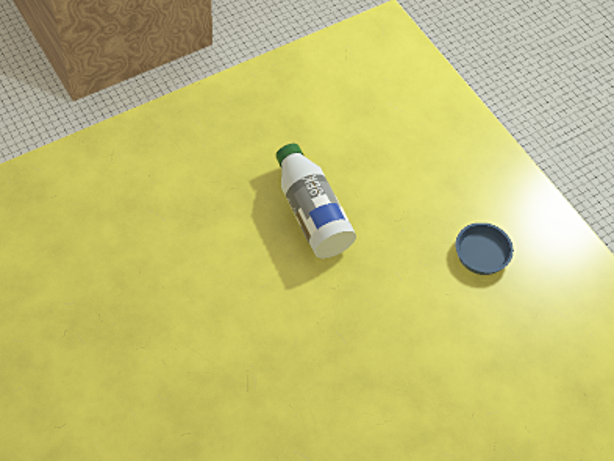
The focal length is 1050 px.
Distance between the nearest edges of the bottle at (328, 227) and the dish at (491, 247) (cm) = 11.0
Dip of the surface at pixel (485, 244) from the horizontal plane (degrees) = 0
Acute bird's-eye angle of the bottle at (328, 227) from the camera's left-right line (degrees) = 66
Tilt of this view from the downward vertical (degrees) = 32
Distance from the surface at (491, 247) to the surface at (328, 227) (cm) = 18.9
